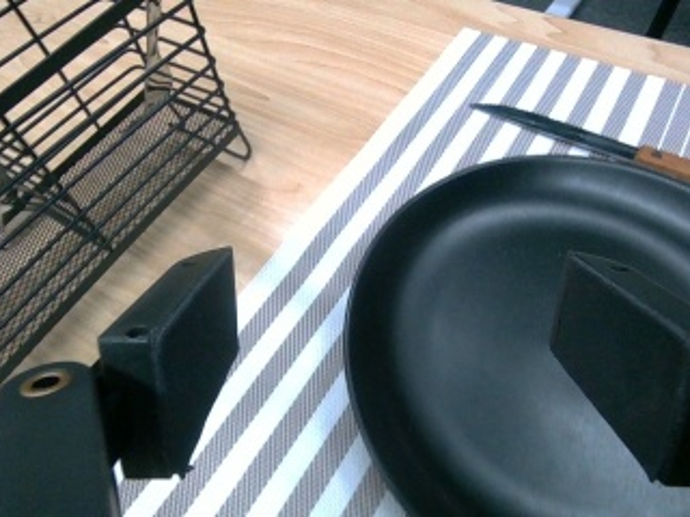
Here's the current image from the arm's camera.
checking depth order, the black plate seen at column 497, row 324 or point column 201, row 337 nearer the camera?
Point column 201, row 337, by the look of it.
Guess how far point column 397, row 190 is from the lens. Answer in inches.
It's roughly 11.3 inches from the lens.
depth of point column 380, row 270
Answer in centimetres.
It's about 23.1 centimetres away.
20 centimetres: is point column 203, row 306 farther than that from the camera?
no
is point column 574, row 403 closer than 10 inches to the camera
yes
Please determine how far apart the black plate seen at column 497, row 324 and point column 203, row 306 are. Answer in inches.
Roughly 6.9 inches.
